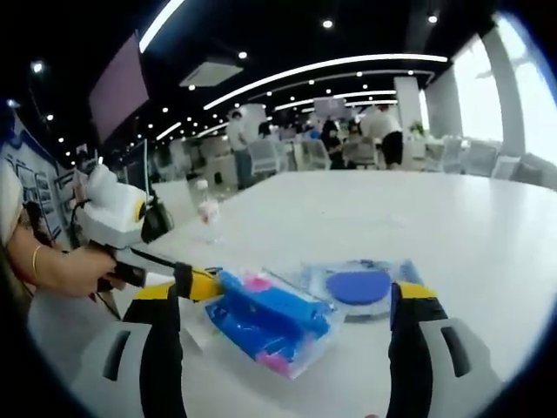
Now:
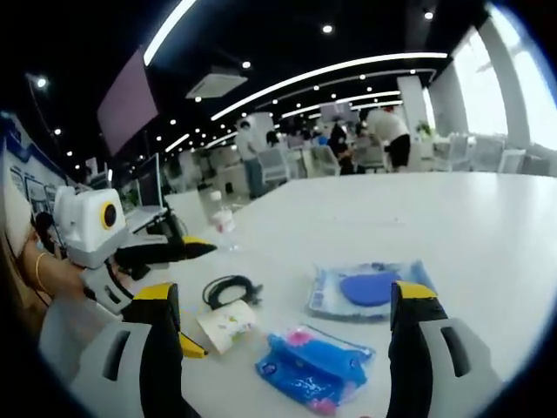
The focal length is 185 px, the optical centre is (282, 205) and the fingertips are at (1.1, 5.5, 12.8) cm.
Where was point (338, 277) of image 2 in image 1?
[325, 273]
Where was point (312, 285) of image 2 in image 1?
[298, 281]
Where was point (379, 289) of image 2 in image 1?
[368, 287]
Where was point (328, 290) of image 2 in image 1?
[315, 286]
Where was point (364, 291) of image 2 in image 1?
[352, 288]
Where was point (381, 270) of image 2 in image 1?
[370, 267]
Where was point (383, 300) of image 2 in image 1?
[372, 299]
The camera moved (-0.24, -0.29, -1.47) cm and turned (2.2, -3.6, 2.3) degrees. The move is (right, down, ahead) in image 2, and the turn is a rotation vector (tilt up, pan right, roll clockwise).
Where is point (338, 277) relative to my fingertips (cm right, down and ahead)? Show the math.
Same point in image 1: (325, 273)
Lens distortion: small
Without the rotation = (325, 273) rotated by (-2.2, 3.6, -2.3) degrees = (341, 280)
Shift in x = 341 - 338 = 3 px, too small to triangulate
Estimated depth ~ 31.4 cm
Right of the camera ~ 10.3 cm
Down from the camera ~ 13.3 cm
Offset = (right, down, depth) - fingertips = (10.3, 13.3, 31.4) - (1.1, 5.5, 12.8) = (9.2, 7.8, 18.6) cm
If I closed now, would that point be between the fingertips? no
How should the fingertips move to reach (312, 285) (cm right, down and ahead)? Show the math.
Same point in image 1: (298, 281)
Lens distortion: small
Without the rotation = (298, 281) rotated by (-2.2, 3.6, -2.3) degrees = (313, 289)
Shift in y = 289 - 285 = 4 px, too small to triangulate
Estimated depth ~ 32.6 cm
Right of the camera ~ 5.8 cm
Down from the camera ~ 15.2 cm
Offset = (right, down, depth) - fingertips = (5.8, 15.2, 32.6) - (1.1, 5.5, 12.8) = (4.7, 9.7, 19.8) cm
If I closed now, would that point be between the fingertips? no
